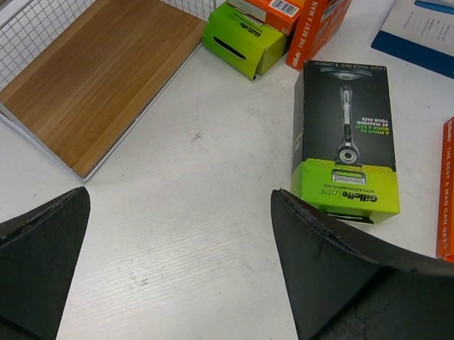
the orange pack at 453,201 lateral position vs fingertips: Right: 28 centimeters
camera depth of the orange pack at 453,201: 36 centimeters
